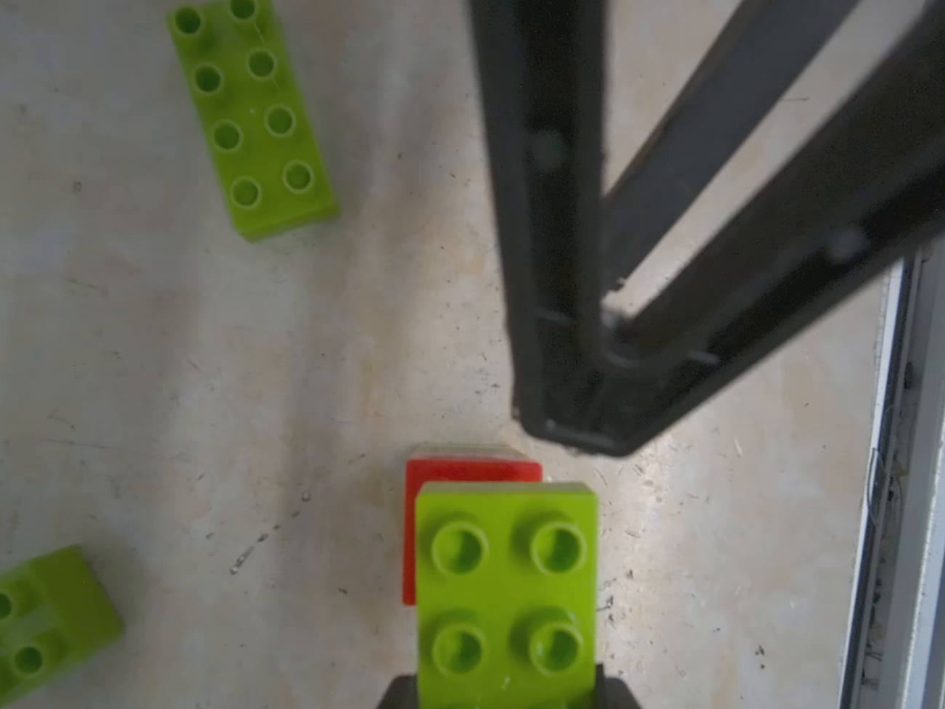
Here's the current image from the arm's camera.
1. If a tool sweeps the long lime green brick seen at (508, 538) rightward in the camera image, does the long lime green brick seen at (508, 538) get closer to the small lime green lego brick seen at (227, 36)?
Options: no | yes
no
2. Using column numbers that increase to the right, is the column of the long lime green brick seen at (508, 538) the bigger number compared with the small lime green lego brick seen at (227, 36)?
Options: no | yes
yes
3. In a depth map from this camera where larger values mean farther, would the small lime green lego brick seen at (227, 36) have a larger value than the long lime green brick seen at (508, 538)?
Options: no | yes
yes
